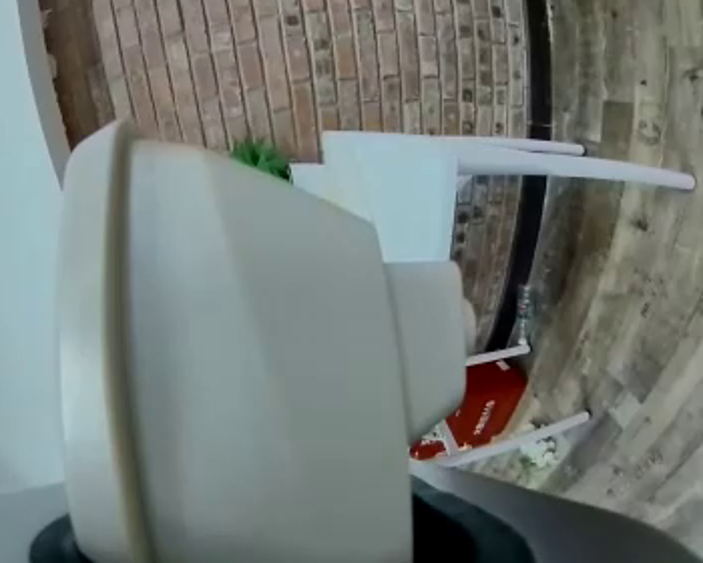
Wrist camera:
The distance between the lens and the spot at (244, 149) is 66.1 cm.
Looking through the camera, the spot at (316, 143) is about 78.6 cm away.
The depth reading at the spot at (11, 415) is 75.4 cm.
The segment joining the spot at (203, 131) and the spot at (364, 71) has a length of 44.8 cm.
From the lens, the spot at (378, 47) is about 70.8 cm away.
